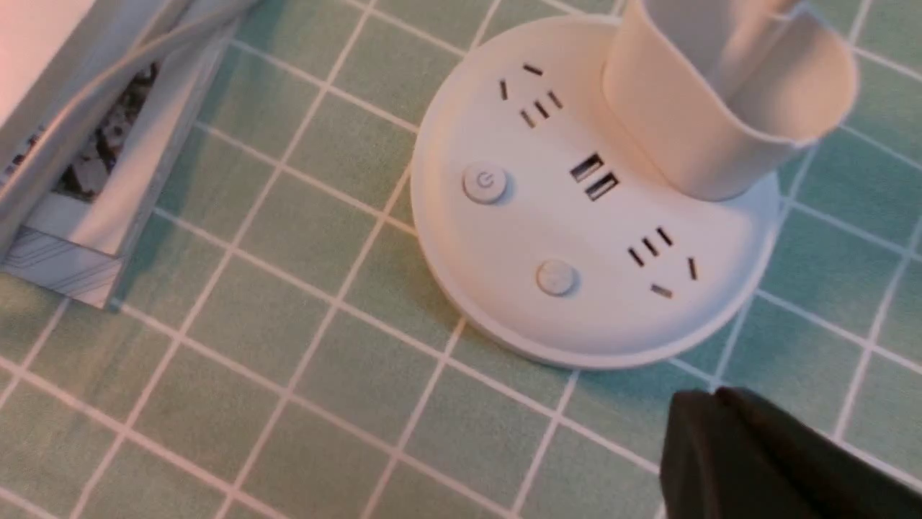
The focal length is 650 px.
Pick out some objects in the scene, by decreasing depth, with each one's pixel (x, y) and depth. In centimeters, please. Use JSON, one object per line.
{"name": "grey cable", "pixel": [45, 164], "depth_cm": 24.2}
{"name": "white round power strip", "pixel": [539, 215], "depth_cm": 22.9}

